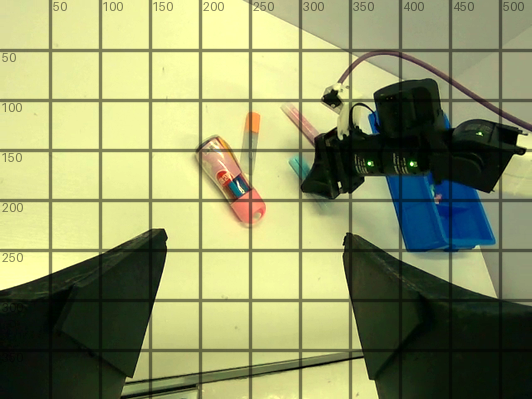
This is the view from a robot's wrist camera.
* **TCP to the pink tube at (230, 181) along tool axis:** 22.7cm
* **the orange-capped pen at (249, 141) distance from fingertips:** 39.8cm
